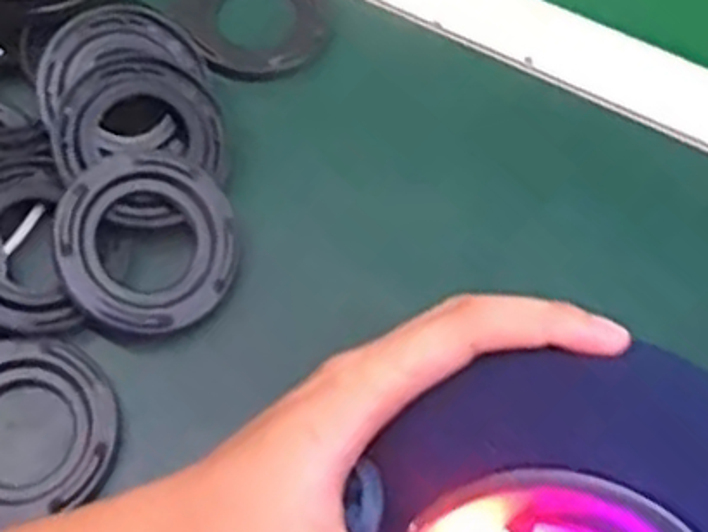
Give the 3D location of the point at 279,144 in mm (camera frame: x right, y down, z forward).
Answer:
(-34, -55, 465)

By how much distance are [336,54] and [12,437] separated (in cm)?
22.2

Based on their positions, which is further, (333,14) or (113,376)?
(333,14)

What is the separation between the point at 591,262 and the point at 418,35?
0.130 meters

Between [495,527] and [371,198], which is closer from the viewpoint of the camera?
[495,527]

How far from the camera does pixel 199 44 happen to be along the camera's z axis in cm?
46.8

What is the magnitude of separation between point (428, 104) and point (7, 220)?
7.69 inches

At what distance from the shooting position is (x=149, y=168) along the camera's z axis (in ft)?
1.370

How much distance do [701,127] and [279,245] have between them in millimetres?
198

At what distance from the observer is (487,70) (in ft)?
1.562

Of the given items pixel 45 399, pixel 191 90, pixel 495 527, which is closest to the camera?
pixel 495 527

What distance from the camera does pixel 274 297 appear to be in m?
0.444

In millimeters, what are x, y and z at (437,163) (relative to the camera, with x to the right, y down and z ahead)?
(37, -47, 471)

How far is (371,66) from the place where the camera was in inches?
18.77

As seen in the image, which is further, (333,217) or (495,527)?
(333,217)

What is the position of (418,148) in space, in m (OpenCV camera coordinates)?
(0.029, -0.054, 0.473)

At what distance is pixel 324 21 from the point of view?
0.480 meters

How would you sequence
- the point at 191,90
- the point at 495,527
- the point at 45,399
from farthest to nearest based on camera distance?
the point at 191,90
the point at 45,399
the point at 495,527

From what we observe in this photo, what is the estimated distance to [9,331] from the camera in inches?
15.98

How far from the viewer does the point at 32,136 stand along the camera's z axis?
442mm

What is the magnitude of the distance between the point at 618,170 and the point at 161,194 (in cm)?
19.9

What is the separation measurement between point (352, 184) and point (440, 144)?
45mm

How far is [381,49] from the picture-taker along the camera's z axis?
478 mm
